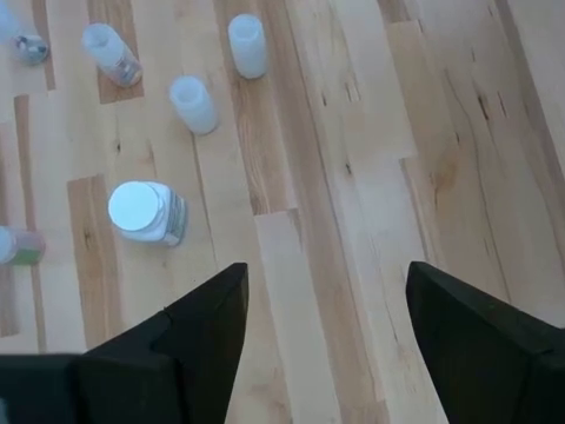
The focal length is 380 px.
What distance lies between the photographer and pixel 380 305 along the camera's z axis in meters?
0.359

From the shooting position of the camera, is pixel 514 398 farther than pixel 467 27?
No

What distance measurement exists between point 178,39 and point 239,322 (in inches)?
15.49

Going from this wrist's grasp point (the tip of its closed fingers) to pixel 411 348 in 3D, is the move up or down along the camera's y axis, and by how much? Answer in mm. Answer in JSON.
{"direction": "down", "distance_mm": 108}

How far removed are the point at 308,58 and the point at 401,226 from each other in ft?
0.657

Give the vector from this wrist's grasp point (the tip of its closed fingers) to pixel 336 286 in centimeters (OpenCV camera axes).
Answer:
(3.7, 5.2, 25.5)

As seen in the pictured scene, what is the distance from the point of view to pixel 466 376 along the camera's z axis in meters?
0.075

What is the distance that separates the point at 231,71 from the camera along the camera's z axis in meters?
0.402

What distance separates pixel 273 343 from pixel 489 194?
0.257m

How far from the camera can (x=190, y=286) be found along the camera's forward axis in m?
0.366

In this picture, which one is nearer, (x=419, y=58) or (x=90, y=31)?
(x=90, y=31)

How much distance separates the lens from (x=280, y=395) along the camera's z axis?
0.348 metres

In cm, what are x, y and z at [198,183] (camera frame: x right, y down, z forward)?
(-8.3, -2.8, 38.3)

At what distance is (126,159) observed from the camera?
38.8 cm

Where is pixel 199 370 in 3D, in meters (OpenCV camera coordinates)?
(-0.014, 0.028, 0.067)

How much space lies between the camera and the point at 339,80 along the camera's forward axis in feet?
1.305

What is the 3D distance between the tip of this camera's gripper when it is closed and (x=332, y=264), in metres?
0.262

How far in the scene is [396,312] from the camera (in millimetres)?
358

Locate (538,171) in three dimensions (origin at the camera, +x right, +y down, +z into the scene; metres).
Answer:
(0.260, -0.041, 0.378)

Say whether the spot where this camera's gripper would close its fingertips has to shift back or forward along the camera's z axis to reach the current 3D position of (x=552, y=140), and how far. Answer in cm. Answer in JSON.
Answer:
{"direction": "forward", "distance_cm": 12.4}

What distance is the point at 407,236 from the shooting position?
0.370 m

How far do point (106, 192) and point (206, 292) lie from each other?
0.340 metres

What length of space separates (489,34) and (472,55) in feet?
0.105

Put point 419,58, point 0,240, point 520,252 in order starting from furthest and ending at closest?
point 419,58 > point 520,252 > point 0,240

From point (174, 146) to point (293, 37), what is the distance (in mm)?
171

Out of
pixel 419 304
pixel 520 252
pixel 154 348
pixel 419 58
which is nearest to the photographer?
pixel 154 348

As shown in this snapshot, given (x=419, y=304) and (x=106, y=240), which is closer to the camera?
(x=419, y=304)
